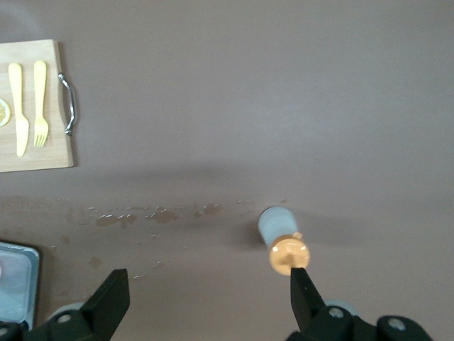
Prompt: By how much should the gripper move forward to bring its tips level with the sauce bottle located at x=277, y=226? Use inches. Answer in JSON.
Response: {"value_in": 10.4}

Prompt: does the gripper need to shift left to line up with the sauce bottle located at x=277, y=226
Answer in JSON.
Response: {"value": false}

